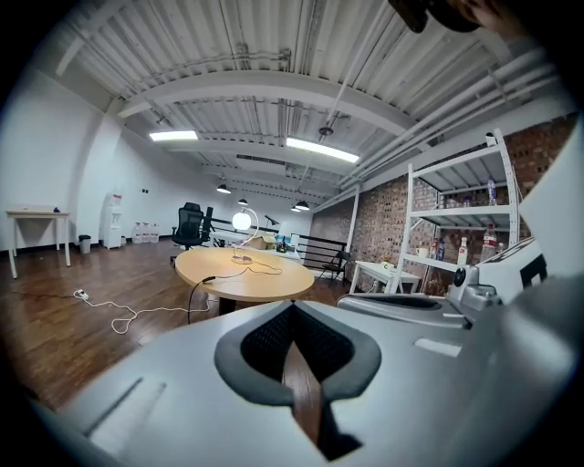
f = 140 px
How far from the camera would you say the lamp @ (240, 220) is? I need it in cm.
Approx. 91.4 cm
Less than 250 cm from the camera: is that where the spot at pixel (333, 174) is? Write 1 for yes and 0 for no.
0
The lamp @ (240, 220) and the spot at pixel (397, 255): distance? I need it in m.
Approx. 2.311 m
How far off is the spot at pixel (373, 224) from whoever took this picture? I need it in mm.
Approx. 2631 mm
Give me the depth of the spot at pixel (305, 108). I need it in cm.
Approx. 169.8 cm
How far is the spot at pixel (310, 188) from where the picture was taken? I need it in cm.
Approx. 472.8 cm
